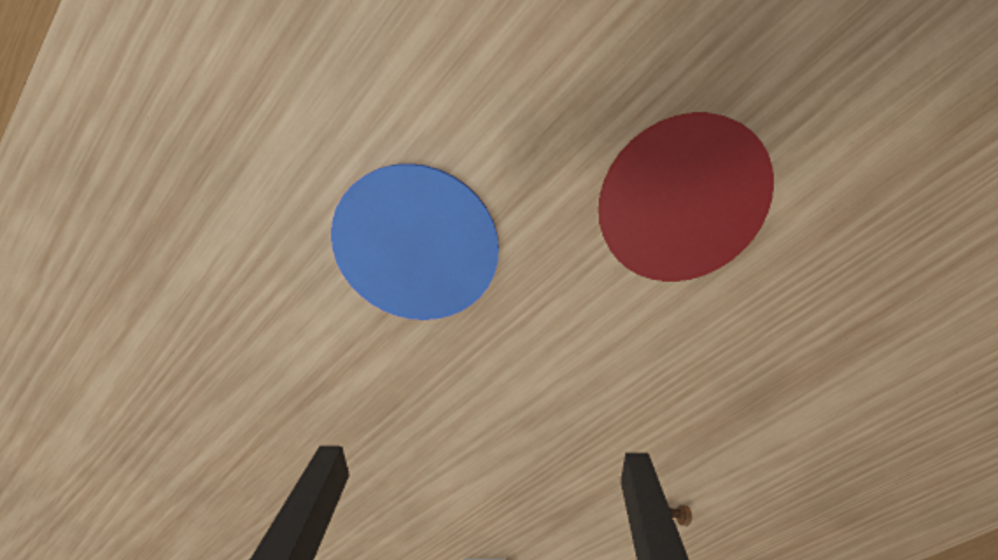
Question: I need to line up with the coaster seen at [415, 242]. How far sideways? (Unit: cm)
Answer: left: 5.0 cm

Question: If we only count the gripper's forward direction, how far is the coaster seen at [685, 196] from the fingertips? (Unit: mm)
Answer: 149 mm

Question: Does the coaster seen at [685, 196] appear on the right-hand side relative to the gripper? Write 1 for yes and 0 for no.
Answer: 1

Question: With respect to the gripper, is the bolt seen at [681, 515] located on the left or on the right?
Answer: right

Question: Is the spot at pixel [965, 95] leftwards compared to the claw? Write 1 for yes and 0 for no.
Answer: 0

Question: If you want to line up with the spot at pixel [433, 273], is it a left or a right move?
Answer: left

